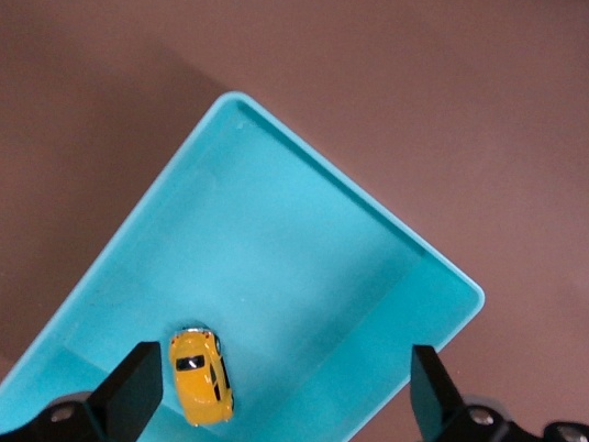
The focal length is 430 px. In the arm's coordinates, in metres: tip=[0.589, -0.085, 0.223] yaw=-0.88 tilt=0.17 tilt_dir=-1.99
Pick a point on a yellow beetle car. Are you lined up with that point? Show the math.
Yellow beetle car: pixel (201, 379)
Where the gripper would land: (283, 199)
Offset right in the image ≈ -0.080 m
Offset up in the image ≈ -0.157 m
Image right, in the arm's axes = (cos(yaw), sin(yaw)) = (cos(-0.88), sin(-0.88)) = (0.637, -0.771)
Image up, in the arm's axes = (-sin(yaw), cos(yaw)) = (0.771, 0.637)
Move = offset right × image right + offset up × image up = -0.080 × (0.637, -0.771) + (-0.157) × (0.771, 0.637) = (-0.172, -0.038) m
Target = tip + move = (0.589, -0.085) + (-0.172, -0.038) = (0.417, -0.123) m
Distance to move = √((-0.172)² + (-0.038)²) = 0.176 m
Lined up (within 0.02 m)? 0.176 ≥ 0.02, so no
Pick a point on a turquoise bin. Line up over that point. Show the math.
Turquoise bin: pixel (253, 241)
Where the gripper would land: (283, 199)
Offset right in the image ≈ -0.029 m
Offset up in the image ≈ -0.038 m
Image right, in the arm's axes = (cos(yaw), sin(yaw)) = (cos(-0.88), sin(-0.88)) = (0.637, -0.771)
Image up, in the arm's axes = (-sin(yaw), cos(yaw)) = (0.771, 0.637)
Move = offset right × image right + offset up × image up = -0.029 × (0.637, -0.771) + (-0.038) × (0.771, 0.637) = (-0.048, -0.002) m
Target = tip + move = (0.589, -0.085) + (-0.048, -0.002) = (0.541, -0.087) m
Distance to move = √((-0.048)² + (-0.002)²) = 0.048 m
Lined up before moving (within 0.02 m)? 0.048 ≥ 0.02, so no
